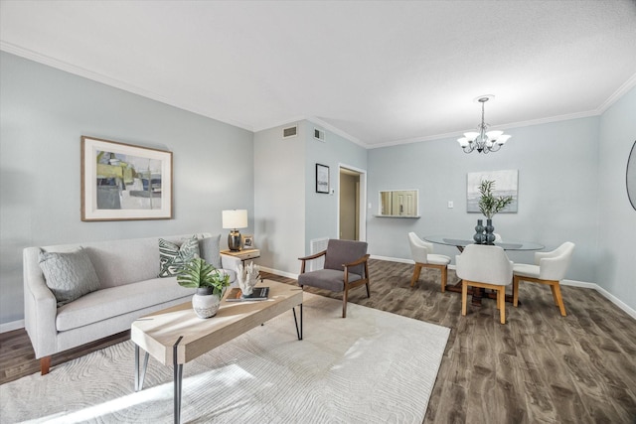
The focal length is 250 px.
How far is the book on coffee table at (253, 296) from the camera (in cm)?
207.0
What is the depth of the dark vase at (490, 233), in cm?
317.1
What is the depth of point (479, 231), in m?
3.225
